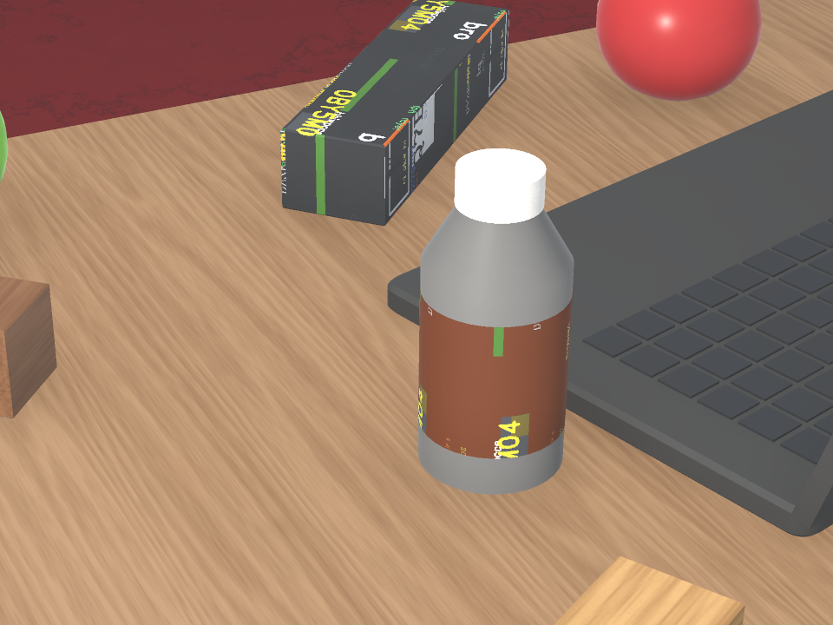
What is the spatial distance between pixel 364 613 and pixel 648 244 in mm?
256

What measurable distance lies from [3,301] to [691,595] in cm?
29.6

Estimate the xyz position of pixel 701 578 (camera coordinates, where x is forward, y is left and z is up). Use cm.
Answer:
(64.1, -9.3, -8.7)

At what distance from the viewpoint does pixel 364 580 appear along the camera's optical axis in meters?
0.638

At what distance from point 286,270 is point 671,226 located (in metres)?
0.164

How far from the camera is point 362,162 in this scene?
0.842 meters

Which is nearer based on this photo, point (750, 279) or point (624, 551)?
point (624, 551)

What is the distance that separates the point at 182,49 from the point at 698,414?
2.602 meters

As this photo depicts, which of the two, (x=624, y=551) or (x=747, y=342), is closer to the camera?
(x=624, y=551)

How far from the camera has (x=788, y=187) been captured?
865 millimetres

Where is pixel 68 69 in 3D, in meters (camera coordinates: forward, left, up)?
(3.140, 0.558, 0.388)

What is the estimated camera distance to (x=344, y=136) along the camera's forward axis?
33.16 inches

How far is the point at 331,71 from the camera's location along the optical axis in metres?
3.146

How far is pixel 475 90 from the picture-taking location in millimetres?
945

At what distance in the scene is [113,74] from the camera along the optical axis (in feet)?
10.260

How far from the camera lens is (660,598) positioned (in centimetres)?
54.7

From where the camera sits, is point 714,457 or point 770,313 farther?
point 770,313
